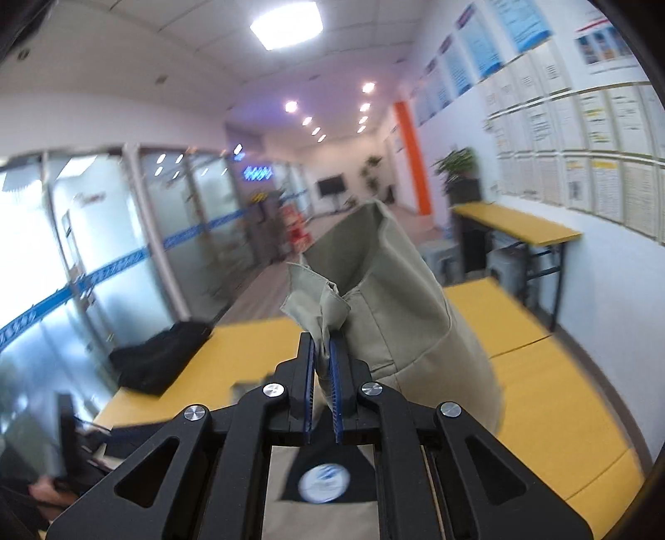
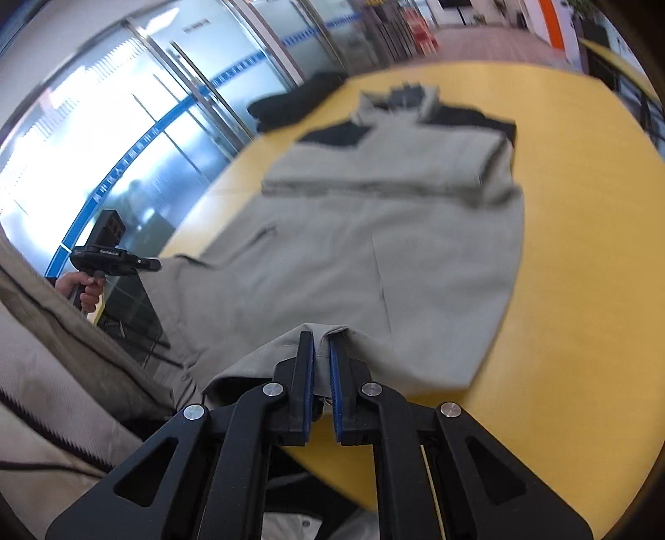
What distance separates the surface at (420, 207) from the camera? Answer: 0.24 m.
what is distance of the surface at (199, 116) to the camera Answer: 1.71 m.
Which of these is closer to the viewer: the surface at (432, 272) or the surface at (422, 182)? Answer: The surface at (432, 272).
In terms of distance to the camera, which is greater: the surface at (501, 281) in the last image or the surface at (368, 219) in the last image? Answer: The surface at (368, 219) in the last image.
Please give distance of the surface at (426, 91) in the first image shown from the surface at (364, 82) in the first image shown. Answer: 1.30 m.
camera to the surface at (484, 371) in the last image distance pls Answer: 0.16 m.
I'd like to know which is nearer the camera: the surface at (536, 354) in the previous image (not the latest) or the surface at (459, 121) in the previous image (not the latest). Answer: The surface at (536, 354) in the previous image (not the latest).
